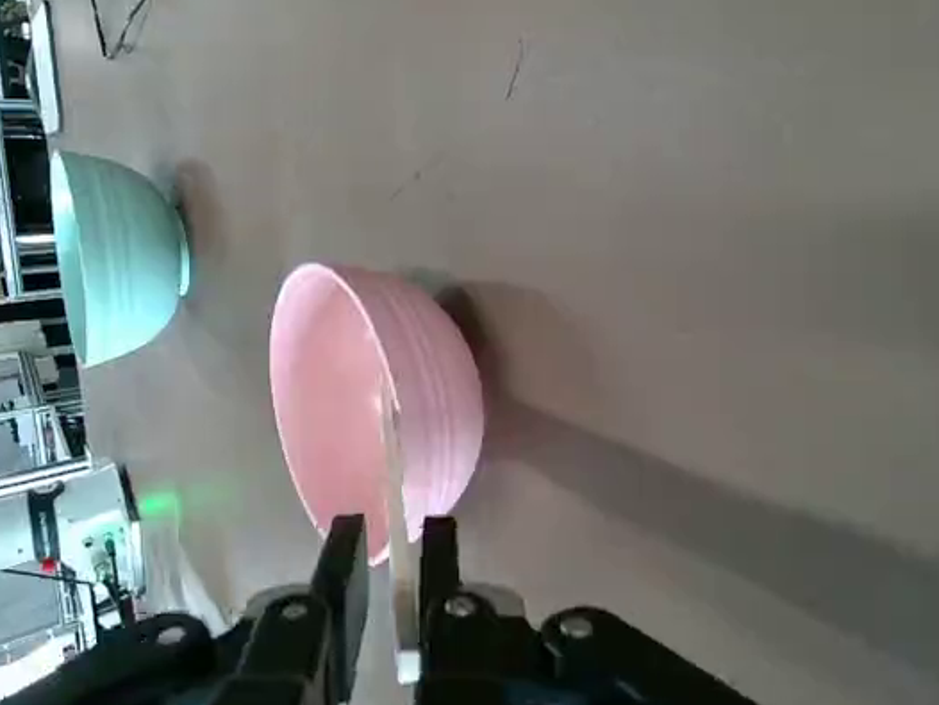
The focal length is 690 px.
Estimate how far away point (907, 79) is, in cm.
14.3
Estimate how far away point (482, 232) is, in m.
0.27
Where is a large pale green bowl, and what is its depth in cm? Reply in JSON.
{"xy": [120, 236], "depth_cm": 56.6}
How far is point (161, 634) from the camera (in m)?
0.10
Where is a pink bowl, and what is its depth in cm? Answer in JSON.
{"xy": [343, 336], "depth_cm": 32.0}
